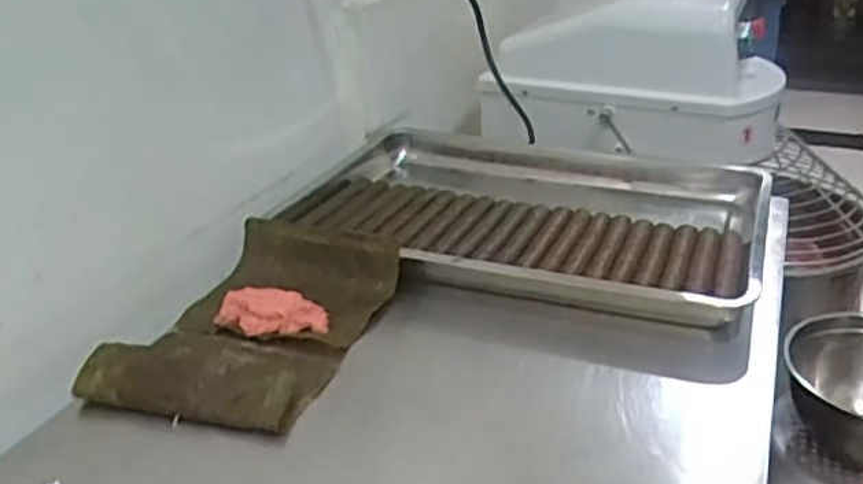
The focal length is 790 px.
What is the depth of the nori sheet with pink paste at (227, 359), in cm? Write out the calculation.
Opposite edges: (72, 391), (397, 246)
Real span ≈ 36.3 cm
Span in the image = √((397 - 72)² + (391 - 246)²) = 356 px
Distance = focal length × real span / span in the image = 790 × 36.3 / 356 = 80.6 cm
